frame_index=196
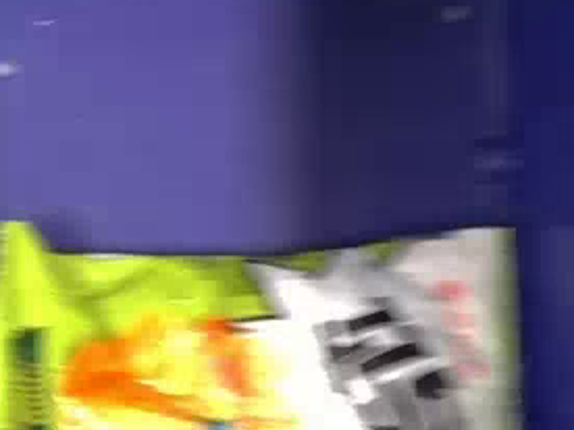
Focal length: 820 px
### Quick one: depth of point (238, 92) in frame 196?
0.392 m.

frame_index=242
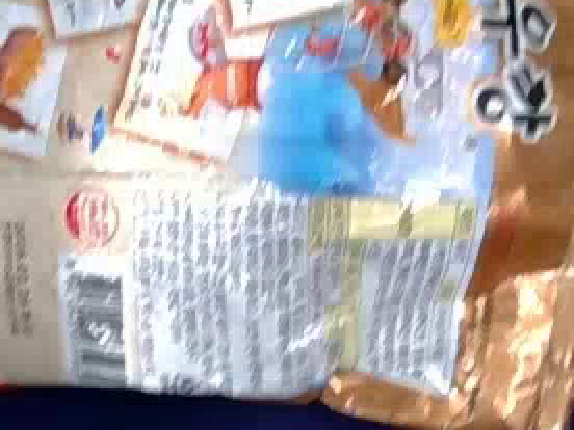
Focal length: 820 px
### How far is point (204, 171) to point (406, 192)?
0.050 m.

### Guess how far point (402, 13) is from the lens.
0.193 m.

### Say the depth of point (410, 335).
0.217 m.

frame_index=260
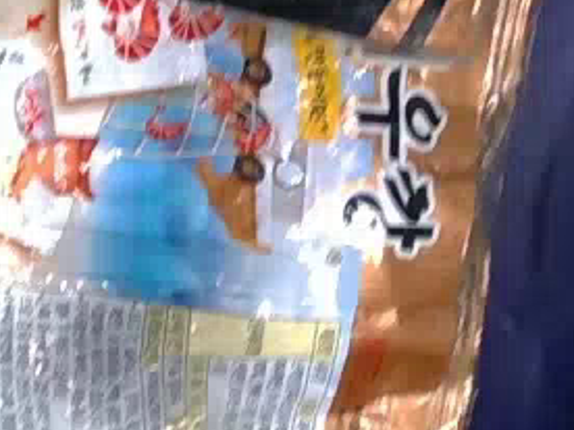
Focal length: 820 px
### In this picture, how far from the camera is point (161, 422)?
0.184 m.

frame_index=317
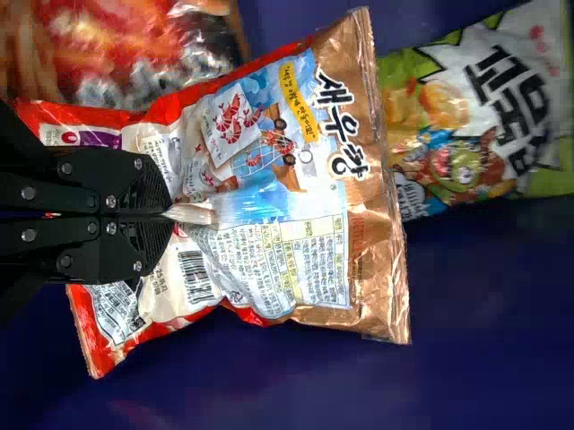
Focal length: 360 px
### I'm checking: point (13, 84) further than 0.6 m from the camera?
No.

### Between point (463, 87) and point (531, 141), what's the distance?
0.075 m.

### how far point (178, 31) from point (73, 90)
0.085 m.

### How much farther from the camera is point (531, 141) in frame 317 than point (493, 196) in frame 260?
0.102 m.

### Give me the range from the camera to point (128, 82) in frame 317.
0.249 m.

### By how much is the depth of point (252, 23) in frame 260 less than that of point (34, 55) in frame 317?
0.083 m.

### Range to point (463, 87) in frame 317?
0.269 m.

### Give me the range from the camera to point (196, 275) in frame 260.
0.170 m.

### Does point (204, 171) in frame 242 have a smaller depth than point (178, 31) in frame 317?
Yes.

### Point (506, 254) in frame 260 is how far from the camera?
0.201 m.

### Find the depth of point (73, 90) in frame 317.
0.245 m.

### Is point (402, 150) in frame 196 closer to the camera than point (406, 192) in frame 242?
No.

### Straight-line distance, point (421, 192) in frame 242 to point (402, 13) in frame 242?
0.043 m.

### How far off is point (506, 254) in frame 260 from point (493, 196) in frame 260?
0.025 m.

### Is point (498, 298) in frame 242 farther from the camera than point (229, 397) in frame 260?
Yes.

